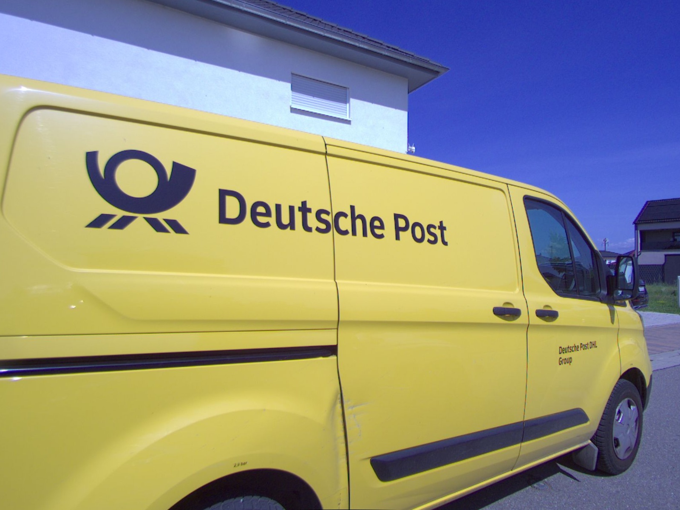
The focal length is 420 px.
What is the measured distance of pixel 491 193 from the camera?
91.9 inches

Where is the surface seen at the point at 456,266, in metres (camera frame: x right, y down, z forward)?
(0.59, 0.05, 2.08)

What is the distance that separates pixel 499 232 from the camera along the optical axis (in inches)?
91.6

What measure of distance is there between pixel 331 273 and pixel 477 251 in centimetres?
104

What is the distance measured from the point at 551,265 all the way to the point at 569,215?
53cm

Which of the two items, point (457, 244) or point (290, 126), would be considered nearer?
point (290, 126)

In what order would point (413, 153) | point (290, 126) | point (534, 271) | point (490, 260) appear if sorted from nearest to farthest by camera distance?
point (290, 126) < point (413, 153) < point (490, 260) < point (534, 271)

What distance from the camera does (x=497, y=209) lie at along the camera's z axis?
7.66ft

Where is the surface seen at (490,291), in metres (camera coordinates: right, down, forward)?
(0.79, 0.18, 2.19)

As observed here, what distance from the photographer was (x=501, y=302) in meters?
2.21

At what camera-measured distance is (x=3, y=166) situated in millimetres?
1302

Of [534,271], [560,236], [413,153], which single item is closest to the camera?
[413,153]

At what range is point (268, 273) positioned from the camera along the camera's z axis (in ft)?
4.83

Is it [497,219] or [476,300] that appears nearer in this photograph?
[476,300]

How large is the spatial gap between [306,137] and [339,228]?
372 millimetres

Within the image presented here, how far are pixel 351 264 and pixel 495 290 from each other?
3.48 feet

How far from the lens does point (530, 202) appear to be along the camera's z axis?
7.70 feet

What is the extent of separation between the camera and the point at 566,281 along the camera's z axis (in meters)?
2.97

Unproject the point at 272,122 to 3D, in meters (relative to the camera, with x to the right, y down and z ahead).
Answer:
(-0.23, -0.44, 1.45)

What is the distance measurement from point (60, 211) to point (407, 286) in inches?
49.8

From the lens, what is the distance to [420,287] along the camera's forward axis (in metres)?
1.82

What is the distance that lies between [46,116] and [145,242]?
0.49 metres

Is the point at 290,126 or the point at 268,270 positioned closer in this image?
the point at 268,270
